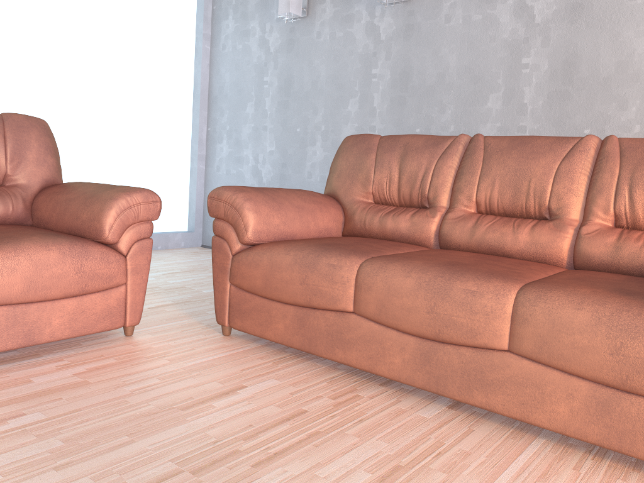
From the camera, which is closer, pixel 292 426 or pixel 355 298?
pixel 292 426

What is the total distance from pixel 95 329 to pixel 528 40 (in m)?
2.80

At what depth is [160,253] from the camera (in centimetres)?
458

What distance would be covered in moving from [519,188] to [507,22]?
1.53 meters

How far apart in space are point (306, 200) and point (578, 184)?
117 cm

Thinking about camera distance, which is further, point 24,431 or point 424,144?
point 424,144

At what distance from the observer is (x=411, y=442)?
1.57m

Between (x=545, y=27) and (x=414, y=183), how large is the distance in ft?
4.63

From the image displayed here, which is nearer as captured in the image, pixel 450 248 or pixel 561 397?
pixel 561 397

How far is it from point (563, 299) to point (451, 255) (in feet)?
1.98

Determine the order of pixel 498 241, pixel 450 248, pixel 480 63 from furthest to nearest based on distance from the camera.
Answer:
pixel 480 63, pixel 450 248, pixel 498 241

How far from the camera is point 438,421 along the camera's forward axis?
1.72m

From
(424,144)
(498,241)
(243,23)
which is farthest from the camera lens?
(243,23)

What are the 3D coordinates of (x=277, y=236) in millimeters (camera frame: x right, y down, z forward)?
(-193, -23, 2398)

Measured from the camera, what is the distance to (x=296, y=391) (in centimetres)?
188

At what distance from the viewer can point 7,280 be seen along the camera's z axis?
74.0 inches

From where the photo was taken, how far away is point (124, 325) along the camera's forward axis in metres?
2.31

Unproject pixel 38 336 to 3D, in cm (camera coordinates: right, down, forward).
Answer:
(-102, 34, 201)

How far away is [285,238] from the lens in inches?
96.4

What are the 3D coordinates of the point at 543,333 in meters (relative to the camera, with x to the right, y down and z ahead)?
(0.62, 0.26, 1.57)

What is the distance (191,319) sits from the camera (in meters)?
2.67

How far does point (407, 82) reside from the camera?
3.75 metres

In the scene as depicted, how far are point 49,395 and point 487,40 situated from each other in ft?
9.92
